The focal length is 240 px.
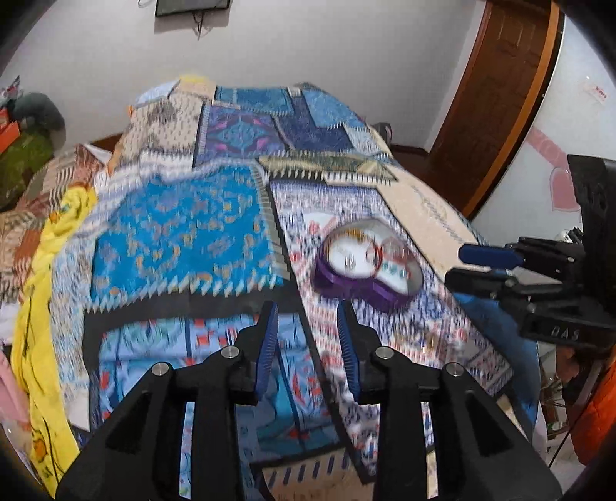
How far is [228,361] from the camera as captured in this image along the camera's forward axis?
73 millimetres

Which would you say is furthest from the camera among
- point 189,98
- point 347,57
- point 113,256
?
point 347,57

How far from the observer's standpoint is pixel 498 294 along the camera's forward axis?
111 millimetres

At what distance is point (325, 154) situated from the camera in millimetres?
497

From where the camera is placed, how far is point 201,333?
0.152 meters

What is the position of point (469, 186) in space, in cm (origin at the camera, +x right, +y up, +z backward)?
(127.3, 49.0, -151.2)

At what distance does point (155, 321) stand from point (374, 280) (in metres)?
0.177

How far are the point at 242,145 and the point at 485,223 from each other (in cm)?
125.6

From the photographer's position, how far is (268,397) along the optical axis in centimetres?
14.1

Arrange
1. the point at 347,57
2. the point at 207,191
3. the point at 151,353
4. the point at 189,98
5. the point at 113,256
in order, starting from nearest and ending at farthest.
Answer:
the point at 151,353 → the point at 113,256 → the point at 207,191 → the point at 189,98 → the point at 347,57

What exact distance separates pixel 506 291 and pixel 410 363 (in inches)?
3.66

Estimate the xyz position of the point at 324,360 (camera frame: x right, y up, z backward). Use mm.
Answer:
(12, -89, -174)

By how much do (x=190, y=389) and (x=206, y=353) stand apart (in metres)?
0.090

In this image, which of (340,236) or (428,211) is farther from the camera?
(428,211)

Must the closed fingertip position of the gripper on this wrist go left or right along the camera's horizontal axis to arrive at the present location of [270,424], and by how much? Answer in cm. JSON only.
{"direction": "left", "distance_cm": 2.6}

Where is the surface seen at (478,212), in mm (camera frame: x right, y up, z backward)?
(959, 203, -1080)

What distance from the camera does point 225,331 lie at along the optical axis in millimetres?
161

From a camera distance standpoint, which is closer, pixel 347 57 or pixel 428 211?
pixel 428 211

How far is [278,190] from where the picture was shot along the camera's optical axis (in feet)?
0.932

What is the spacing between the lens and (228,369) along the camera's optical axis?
2.75 inches

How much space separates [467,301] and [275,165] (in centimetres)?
31.9

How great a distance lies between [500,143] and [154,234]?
6.413 feet

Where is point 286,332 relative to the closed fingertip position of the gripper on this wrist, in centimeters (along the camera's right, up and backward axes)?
(-1.8, -3.3, -5.1)

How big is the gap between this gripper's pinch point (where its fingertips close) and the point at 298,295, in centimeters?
8.0

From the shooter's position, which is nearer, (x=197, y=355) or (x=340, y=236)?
(x=197, y=355)

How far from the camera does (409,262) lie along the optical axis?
21.8 centimetres

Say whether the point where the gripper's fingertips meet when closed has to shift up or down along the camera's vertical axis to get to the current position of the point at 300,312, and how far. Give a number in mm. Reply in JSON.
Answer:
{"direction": "down", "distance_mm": 21}
